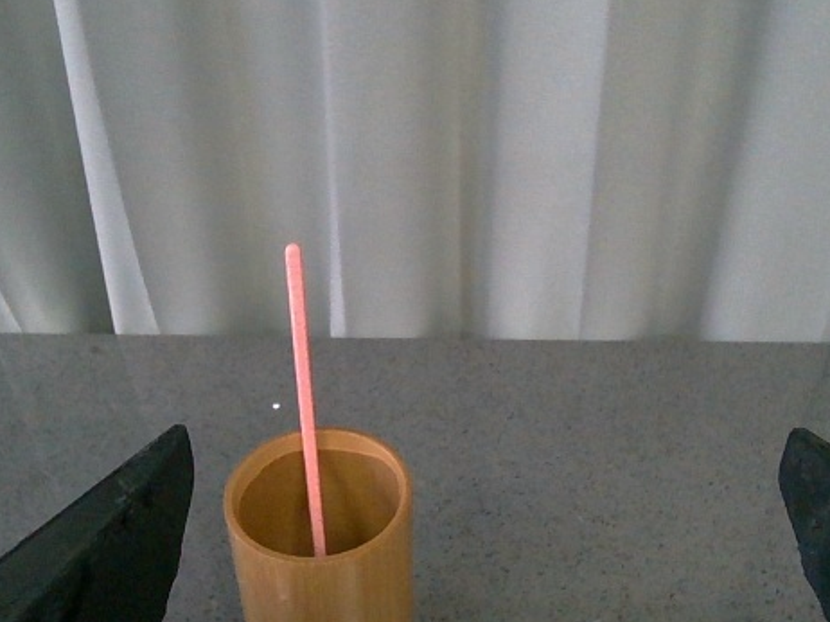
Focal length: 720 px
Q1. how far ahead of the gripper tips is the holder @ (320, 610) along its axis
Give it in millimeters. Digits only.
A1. 111

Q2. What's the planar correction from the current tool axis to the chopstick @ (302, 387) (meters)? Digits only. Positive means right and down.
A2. -0.060, 0.138

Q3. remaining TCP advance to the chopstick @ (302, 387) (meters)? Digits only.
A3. 0.189

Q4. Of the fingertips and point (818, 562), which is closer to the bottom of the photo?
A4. point (818, 562)

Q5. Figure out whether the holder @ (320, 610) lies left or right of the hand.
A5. left

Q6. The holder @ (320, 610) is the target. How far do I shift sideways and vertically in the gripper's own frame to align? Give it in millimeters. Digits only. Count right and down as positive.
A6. -46, 192

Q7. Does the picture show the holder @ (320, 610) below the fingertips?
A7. yes

